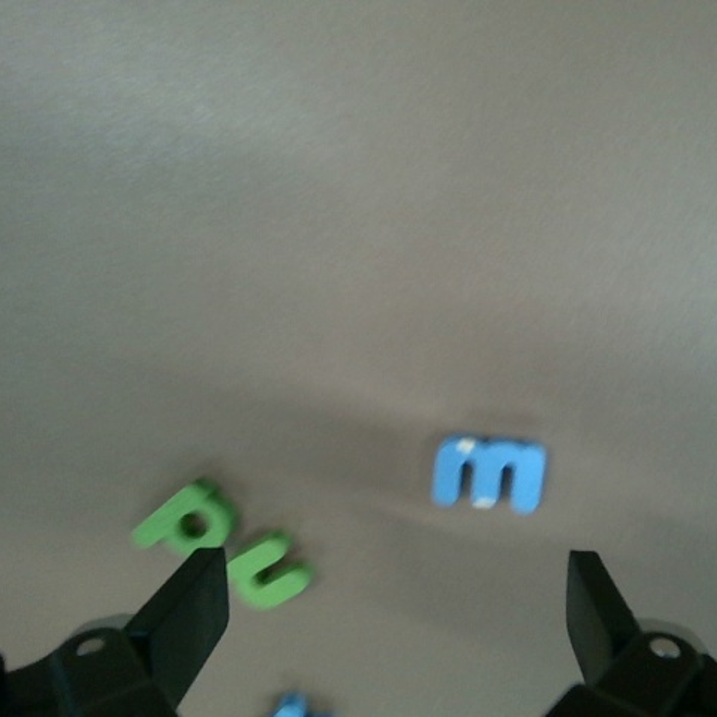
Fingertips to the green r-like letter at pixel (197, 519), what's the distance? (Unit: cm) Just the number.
8.9
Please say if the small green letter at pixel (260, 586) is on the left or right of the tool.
left
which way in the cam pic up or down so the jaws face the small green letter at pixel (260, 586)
down
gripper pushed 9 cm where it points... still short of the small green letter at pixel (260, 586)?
No
